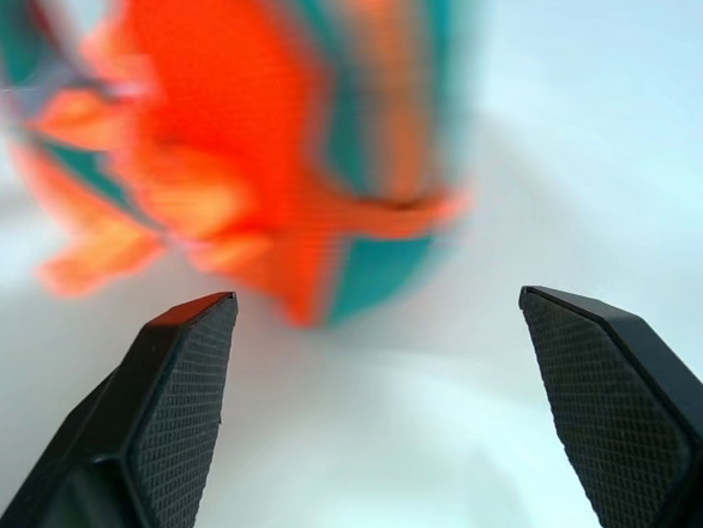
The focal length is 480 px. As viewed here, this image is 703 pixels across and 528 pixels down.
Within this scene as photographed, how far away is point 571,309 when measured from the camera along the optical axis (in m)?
0.09

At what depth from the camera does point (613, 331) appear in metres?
0.07

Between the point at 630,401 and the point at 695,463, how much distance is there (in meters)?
0.01

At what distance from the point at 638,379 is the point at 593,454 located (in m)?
0.02

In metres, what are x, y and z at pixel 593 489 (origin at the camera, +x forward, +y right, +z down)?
(0.078, 0.040, 0.037)

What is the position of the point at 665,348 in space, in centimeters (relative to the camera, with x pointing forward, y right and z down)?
(7.1, 4.7, 1.3)

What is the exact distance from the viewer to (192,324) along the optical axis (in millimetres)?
76

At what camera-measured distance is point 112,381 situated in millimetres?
66

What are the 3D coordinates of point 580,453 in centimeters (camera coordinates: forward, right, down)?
(8.1, 3.9, 3.3)

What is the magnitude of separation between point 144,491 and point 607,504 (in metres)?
0.07

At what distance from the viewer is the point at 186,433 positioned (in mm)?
71

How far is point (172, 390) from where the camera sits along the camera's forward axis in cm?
6.6

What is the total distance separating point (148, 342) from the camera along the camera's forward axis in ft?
0.24

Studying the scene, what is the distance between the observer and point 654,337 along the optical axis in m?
0.07

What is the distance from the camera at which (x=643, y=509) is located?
0.213ft

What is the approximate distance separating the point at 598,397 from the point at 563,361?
0.01 m
